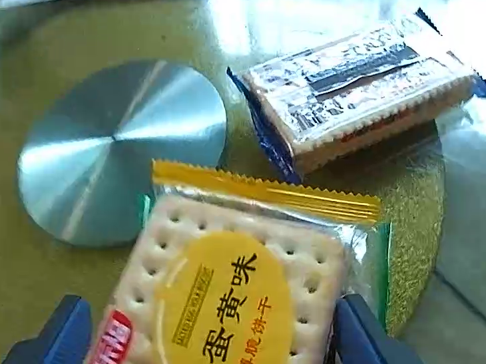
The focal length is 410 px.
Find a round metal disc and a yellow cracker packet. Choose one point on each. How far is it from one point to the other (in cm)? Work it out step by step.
Round metal disc: at (115, 152), depth ≈ 20.6 cm
Yellow cracker packet: at (215, 331), depth ≈ 10.7 cm
Offset across the image ≈ 7.8 cm
Depth offset = 20.6 − 10.7 = 9.9 cm
Distance = √(offset across the image² + depth offset²) = √(7.8² + 9.9²) = 12.6 cm
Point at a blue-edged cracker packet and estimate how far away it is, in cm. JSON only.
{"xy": [355, 98], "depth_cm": 16.3}
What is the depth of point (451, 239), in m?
0.166
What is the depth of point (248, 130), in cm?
19.6
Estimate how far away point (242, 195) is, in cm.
13.3
